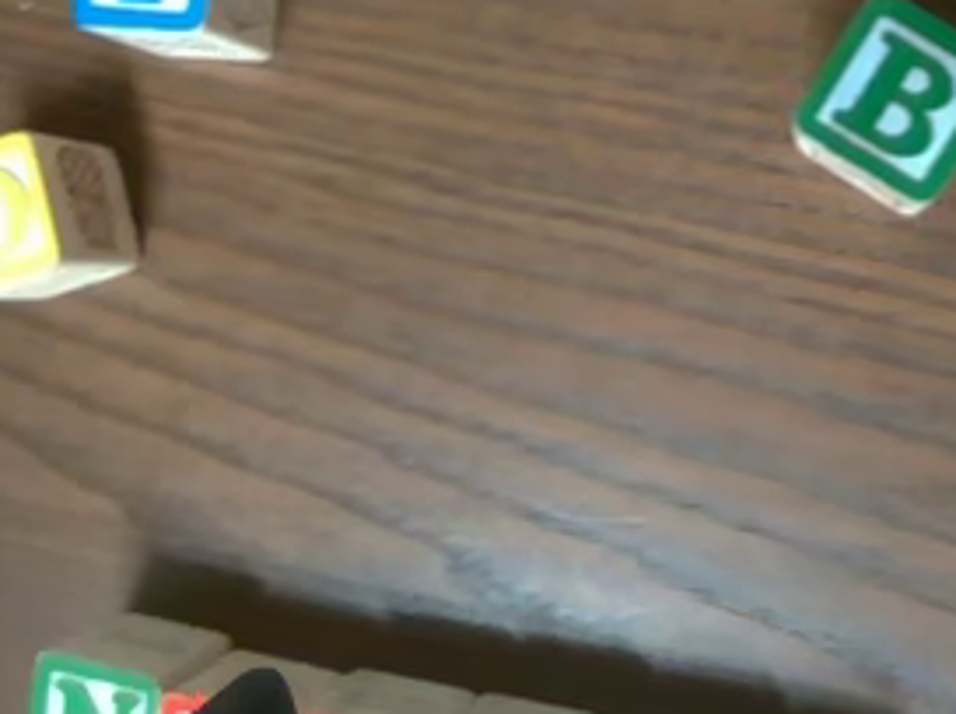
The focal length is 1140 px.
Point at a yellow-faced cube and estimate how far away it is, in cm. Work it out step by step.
Pixel: (26, 204)
Endpoints: (6, 137), (45, 294)
Apparent span = √((45 - 6)² + (294 - 137)²) = 162 px
Real span ≈ 3.4 cm
Distance from the camera = focal length · real span / apparent span = 1140 · 3.4 / 162 = 23.9 cm
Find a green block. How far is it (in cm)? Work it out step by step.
Pixel: (912, 89)
Endpoints: (852, 183), (949, 25)
Apparent span = √((949 - 852)² + (183 - 25)²) = 185 px
Real span ≈ 3.3 cm
Distance from the camera = focal length · real span / apparent span = 1140 · 3.3 / 185 = 20.3 cm
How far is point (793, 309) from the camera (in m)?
0.240
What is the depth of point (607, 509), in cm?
24.9
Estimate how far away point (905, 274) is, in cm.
23.6
